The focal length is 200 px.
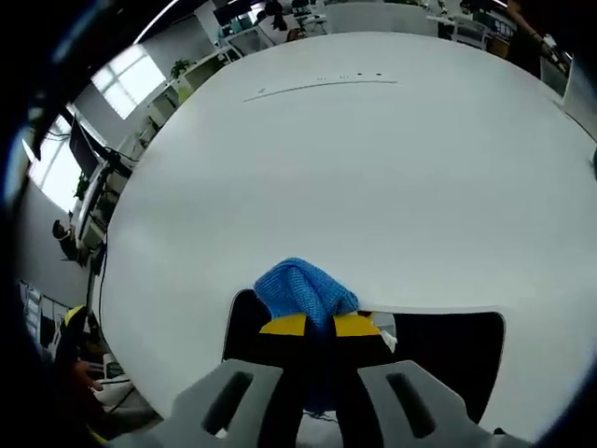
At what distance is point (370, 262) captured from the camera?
0.467 ft

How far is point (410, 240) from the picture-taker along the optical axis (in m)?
0.14

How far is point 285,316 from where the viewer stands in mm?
98

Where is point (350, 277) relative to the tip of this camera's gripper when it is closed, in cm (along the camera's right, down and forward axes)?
(2.0, -1.8, 1.4)

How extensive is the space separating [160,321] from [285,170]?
238 millimetres

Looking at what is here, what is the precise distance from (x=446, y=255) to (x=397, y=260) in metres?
0.04

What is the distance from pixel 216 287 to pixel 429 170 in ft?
0.77

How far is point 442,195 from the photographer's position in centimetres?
14.7

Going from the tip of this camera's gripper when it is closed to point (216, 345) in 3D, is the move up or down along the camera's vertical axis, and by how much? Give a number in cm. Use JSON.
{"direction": "down", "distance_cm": 5.4}

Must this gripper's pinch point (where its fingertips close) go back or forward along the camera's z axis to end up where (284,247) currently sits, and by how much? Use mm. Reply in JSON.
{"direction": "forward", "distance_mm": 38}

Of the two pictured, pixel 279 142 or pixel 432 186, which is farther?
pixel 279 142

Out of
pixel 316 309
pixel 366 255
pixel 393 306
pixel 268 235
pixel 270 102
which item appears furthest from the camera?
pixel 270 102

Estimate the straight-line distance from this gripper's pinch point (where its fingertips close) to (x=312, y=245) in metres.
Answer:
0.05

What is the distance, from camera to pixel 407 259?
0.444 ft

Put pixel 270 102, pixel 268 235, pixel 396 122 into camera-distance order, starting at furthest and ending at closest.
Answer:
pixel 270 102 → pixel 396 122 → pixel 268 235

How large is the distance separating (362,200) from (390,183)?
0.03 meters

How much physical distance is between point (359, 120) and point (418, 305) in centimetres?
21.0

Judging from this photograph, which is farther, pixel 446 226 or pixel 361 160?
pixel 361 160

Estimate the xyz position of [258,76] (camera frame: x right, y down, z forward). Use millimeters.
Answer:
(-130, -391, 384)

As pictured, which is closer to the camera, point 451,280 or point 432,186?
point 451,280

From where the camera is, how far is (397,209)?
6.06 inches

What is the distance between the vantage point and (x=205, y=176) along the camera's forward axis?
0.24m

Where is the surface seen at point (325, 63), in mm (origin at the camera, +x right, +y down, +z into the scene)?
(36, -373, 328)

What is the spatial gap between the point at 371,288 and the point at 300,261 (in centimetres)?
5.9

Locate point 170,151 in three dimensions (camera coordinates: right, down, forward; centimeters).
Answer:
(-31.3, -17.1, 33.7)

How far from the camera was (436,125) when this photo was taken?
181 millimetres

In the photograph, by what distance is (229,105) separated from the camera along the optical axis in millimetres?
334
